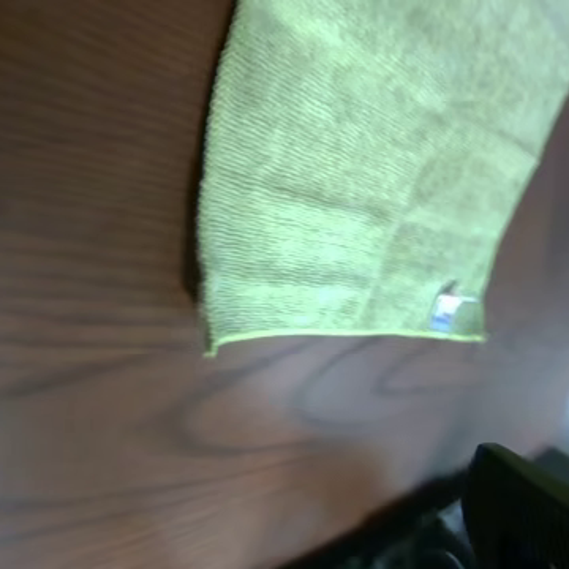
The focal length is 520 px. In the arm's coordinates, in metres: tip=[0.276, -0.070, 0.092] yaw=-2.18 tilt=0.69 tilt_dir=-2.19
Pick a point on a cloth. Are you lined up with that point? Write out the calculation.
Cloth: pixel (388, 100)
Going straight down, the gripper lands at: (20, 279)
Error right in the picture ≈ 0.178 m
Error up in the picture ≈ 0.044 m
Picture right, in the arm's axes = (cos(yaw), sin(yaw)) = (cos(-2.18), sin(-2.18)) = (-0.572, -0.820)
Picture up, in the arm's axes = (-sin(yaw), cos(yaw)) = (0.820, -0.572)
Move = error right × picture right + error up × picture up = 0.178 × (-0.572, -0.820) + 0.044 × (0.820, -0.572) = (-0.066, -0.171) m
Goal = tip + move = (0.276, -0.070) + (-0.066, -0.171) = (0.210, -0.241) m
Distance to move = √((-0.066)² + (-0.171)²) = 0.183 m
Lined up (within 0.02 m)? 0.183 ≥ 0.02, so no
